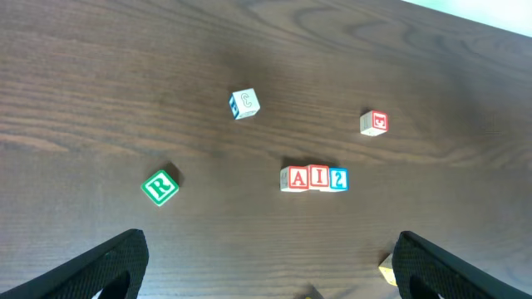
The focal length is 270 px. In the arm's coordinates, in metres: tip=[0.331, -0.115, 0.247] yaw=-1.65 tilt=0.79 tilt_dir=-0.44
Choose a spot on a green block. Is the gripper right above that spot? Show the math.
Green block: pixel (160, 187)
Going straight down, the gripper lands at: (195, 230)
Error right in the picture ≈ -0.045 m
Error up in the picture ≈ 0.047 m
Picture right, in the arm's axes = (cos(yaw), sin(yaw)) = (cos(-1.65), sin(-1.65)) = (-0.079, -0.997)
Picture up, in the arm's axes = (-sin(yaw), cos(yaw)) = (0.997, -0.079)
Move = error right · picture right + error up · picture up = -0.045 · (-0.079, -0.997) + 0.047 · (0.997, -0.079) = (0.050, 0.041) m
New position = tip + move = (0.331, -0.115) + (0.050, 0.041) = (0.381, -0.074) m
Distance to move = √(0.050² + 0.041²) = 0.065 m
Lined up (within 0.02 m)? 0.065 ≥ 0.02, so no
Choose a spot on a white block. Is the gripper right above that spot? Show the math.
White block: pixel (294, 174)
Going straight down, the gripper lands at: (195, 230)
Error right in the picture ≈ 0.117 m
Error up in the picture ≈ 0.072 m
Picture right, in the arm's axes = (cos(yaw), sin(yaw)) = (cos(-1.65), sin(-1.65)) = (-0.079, -0.997)
Picture up, in the arm's axes = (-sin(yaw), cos(yaw)) = (0.997, -0.079)
Move = error right · picture right + error up · picture up = 0.117 · (-0.079, -0.997) + 0.072 · (0.997, -0.079) = (0.063, -0.122) m
New position = tip + move = (0.331, -0.115) + (0.063, -0.122) = (0.394, -0.237) m
Distance to move = √(0.063² + (-0.122)²) = 0.137 m
Lined up (within 0.02 m)? 0.137 ≥ 0.02, so no
